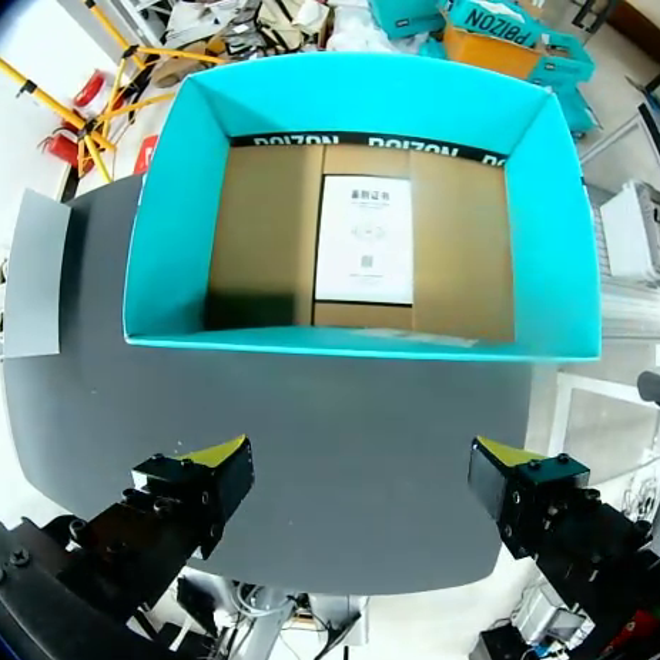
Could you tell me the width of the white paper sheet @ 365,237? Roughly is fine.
11 cm
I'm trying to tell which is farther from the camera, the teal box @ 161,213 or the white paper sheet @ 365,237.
the white paper sheet
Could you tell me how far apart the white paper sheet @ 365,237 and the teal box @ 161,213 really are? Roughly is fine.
23 cm
